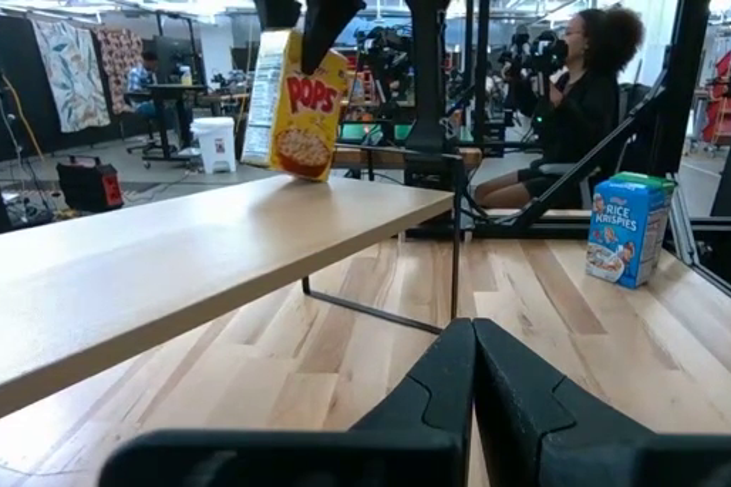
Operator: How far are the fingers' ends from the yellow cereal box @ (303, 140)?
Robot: Approximately 36.1 centimetres.
